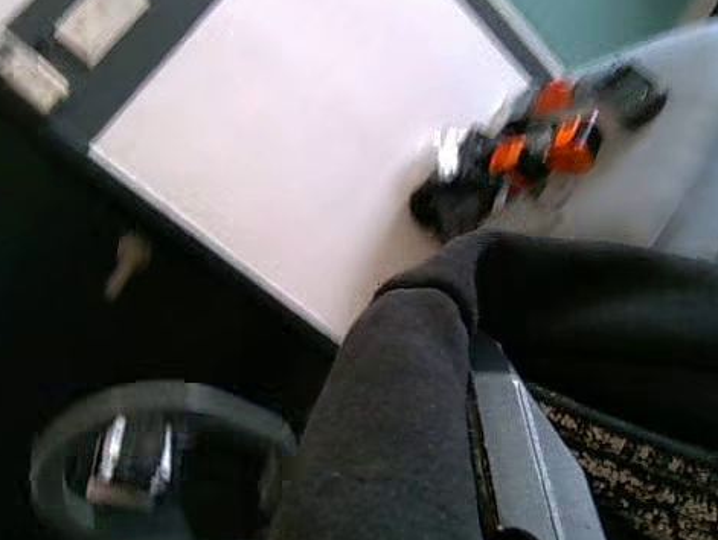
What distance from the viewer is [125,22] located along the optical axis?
1111mm

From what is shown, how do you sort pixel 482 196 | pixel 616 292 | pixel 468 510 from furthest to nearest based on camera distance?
pixel 482 196
pixel 616 292
pixel 468 510

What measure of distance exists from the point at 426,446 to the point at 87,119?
1.151 metres

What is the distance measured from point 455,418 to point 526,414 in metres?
0.013

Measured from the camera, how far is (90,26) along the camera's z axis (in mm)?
1081

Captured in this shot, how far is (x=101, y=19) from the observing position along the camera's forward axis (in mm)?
1088

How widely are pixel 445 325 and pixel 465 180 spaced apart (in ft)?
4.067

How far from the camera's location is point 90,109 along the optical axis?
3.554 ft

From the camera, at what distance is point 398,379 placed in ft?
0.260

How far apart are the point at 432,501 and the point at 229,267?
1.128 meters

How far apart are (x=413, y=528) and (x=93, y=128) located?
3.782 ft

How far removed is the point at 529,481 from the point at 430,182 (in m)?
1.275

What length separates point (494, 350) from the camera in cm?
9.2

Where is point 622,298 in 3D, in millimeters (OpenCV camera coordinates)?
(48, 5, 111)

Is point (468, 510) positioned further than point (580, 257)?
No

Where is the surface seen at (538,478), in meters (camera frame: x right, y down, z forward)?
(0.021, 0.025, 0.074)

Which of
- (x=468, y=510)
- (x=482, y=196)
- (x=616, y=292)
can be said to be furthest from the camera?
(x=482, y=196)

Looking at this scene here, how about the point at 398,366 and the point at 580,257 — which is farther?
the point at 580,257

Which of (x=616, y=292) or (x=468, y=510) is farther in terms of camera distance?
(x=616, y=292)

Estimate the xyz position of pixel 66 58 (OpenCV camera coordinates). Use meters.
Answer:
(-0.503, -0.363, 1.069)

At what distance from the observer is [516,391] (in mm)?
86

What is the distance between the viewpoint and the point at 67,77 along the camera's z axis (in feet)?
3.517

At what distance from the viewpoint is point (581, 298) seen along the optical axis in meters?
0.112
